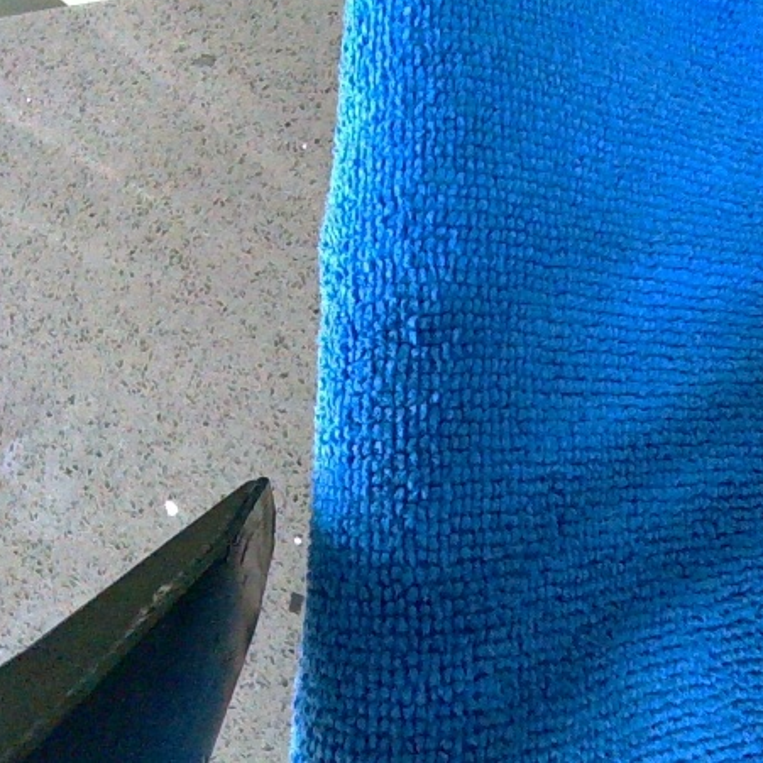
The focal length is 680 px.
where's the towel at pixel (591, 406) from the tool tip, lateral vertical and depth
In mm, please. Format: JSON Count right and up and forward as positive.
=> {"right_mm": 8, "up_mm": 15, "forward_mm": 5}
